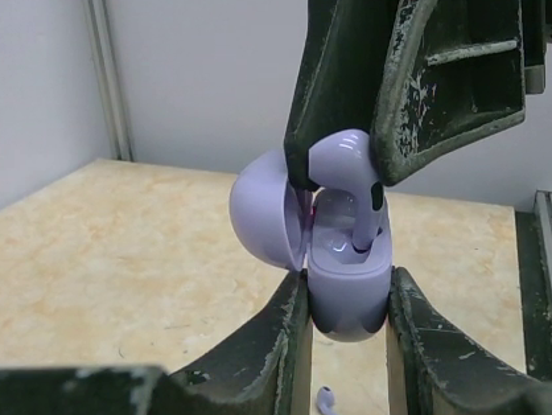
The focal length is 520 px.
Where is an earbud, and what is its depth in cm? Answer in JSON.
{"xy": [340, 160], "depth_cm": 11.0}
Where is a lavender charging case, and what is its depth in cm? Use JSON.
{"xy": [287, 226], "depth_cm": 11.8}
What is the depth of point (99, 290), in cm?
55.6
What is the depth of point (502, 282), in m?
0.582
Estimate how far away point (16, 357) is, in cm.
46.2
